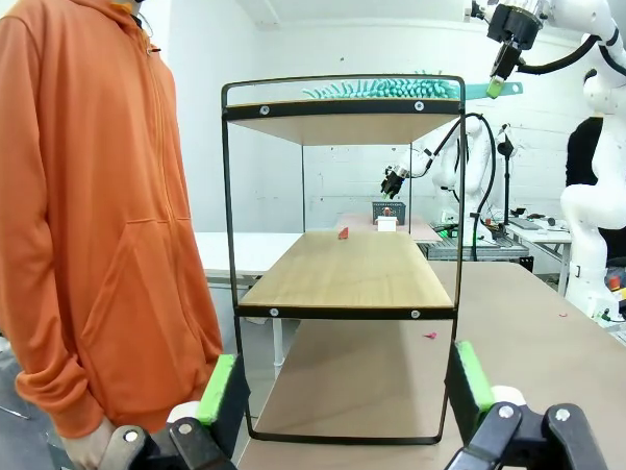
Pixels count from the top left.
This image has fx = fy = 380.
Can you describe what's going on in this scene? A black-framed rack with light wooden shelves stands in front of the gripper, with a fluffy teal duster lying on its top shelf. A person in an orange hoodie stands to the left, and white robot arms and work tables fill the bright room behind.
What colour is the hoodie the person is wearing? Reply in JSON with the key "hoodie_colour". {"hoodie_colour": "orange"}
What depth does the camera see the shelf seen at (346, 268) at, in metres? 0.442
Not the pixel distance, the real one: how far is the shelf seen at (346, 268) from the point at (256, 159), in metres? 3.263
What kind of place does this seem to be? A robotics lab or workshop
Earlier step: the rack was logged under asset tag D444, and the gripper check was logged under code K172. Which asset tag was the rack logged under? D444
